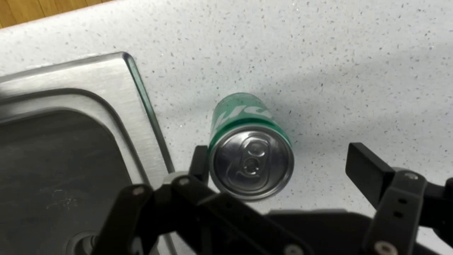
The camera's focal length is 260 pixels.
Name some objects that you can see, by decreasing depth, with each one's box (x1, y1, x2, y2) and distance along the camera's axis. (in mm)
- stainless steel sink: [0, 53, 174, 255]; 274 mm
- green soda can: [209, 93, 294, 201]; 149 mm

